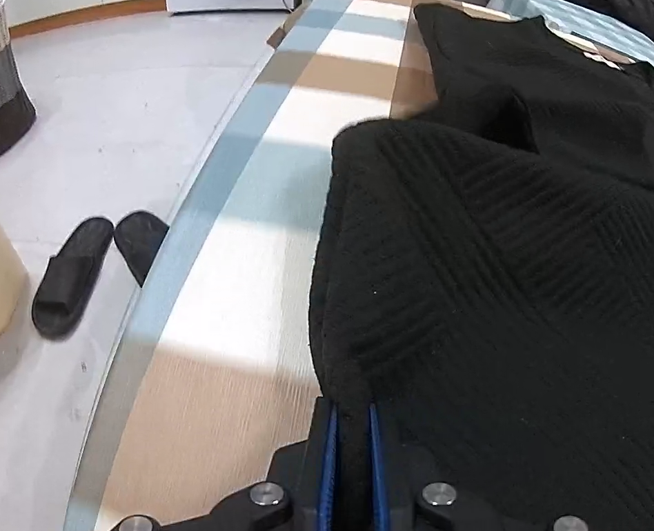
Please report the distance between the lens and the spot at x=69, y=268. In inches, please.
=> Roughly 31.9 inches.
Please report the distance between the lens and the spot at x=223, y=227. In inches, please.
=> Roughly 8.4 inches.
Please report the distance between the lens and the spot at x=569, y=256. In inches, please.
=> Roughly 6.6 inches.
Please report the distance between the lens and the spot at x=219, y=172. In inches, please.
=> Roughly 9.5 inches.
